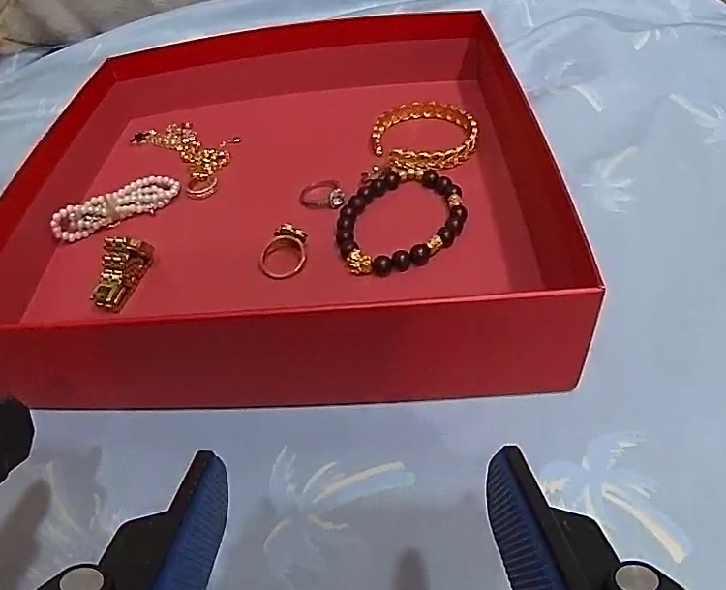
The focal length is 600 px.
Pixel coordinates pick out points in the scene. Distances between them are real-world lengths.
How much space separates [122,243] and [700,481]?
0.801 feet

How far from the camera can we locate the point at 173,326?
0.174m

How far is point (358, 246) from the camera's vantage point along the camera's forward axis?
10.01 inches

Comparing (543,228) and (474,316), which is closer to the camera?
(474,316)

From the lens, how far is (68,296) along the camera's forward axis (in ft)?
0.845

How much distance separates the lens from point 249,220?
28.2 centimetres

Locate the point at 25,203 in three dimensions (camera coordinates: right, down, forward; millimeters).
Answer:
(-165, -46, 259)

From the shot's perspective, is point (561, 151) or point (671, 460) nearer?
point (671, 460)

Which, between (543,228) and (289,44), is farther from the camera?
(289,44)

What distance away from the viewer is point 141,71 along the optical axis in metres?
0.354

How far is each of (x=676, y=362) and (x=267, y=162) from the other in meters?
0.226

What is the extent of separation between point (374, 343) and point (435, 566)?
6.9cm

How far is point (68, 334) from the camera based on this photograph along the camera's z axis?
6.99 inches

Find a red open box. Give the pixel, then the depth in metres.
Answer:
[256, 359], 0.185 metres

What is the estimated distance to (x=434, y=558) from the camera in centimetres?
16.1

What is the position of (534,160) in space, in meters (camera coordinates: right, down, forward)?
(0.070, -0.056, 0.235)

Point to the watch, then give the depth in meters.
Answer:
[122,267], 0.247 meters

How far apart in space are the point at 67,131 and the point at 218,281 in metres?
0.142

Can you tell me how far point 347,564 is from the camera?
163 mm
